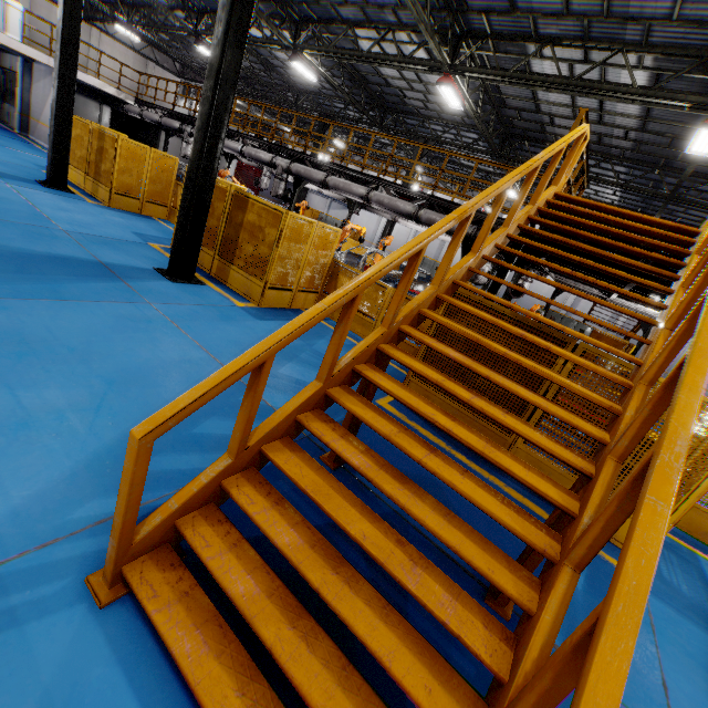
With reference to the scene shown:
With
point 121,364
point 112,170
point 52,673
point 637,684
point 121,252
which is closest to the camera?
point 52,673

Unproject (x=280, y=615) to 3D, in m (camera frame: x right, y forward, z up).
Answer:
(-0.43, 2.08, -1.54)

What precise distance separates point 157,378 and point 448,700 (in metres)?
4.13

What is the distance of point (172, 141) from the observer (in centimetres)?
2644

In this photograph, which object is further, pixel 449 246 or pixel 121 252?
pixel 121 252

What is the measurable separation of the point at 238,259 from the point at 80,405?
579 cm

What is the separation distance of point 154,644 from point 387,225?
72.0 ft

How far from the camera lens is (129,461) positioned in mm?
1880

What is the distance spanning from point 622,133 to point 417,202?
9096mm

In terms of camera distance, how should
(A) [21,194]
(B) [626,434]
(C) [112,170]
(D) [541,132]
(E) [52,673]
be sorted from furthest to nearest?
(D) [541,132] > (C) [112,170] > (A) [21,194] > (B) [626,434] > (E) [52,673]

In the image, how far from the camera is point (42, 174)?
12625 mm

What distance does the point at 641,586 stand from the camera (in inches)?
53.9

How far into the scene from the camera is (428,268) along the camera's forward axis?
2073 cm

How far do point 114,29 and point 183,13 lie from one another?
13.0 m

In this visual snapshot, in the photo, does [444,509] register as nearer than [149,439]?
No

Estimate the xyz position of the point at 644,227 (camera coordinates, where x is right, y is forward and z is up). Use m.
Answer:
(4.13, 5.04, 1.80)

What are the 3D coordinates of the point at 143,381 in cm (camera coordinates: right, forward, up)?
(-251, 422, -32)

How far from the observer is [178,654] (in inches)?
75.1

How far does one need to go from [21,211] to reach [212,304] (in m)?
5.25

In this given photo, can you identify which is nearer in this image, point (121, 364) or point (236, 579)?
point (236, 579)

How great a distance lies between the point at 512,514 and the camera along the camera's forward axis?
96.2 inches

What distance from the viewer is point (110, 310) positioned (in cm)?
548

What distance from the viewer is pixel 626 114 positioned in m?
12.2
